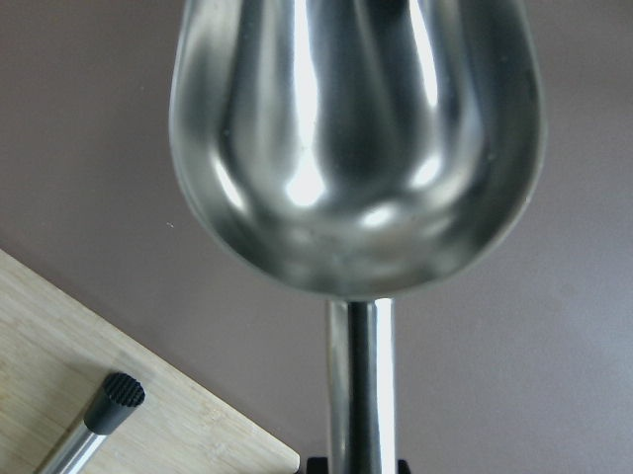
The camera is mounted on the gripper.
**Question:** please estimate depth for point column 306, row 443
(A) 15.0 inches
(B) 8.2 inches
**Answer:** A

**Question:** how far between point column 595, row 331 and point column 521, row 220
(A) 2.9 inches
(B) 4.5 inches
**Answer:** B

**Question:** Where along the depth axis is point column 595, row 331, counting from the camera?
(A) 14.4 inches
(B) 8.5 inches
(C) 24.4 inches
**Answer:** A

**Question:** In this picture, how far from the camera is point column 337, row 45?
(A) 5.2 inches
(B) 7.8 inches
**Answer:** A

